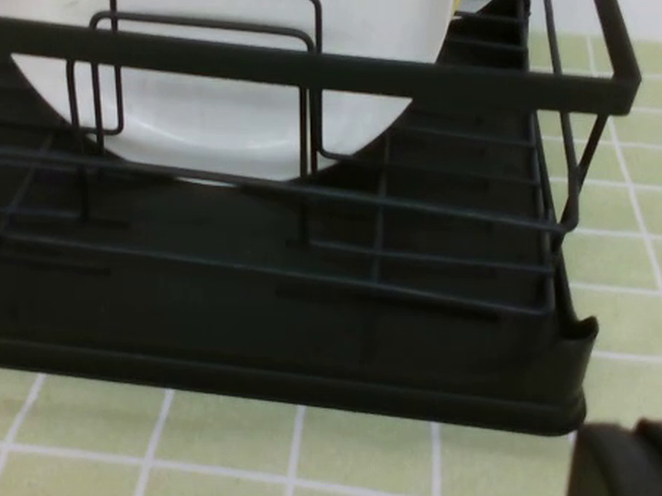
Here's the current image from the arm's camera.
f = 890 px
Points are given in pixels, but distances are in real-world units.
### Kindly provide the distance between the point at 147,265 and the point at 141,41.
138 mm

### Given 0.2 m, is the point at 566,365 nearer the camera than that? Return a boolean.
false

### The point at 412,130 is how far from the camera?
446 mm

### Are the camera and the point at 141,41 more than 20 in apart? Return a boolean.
false

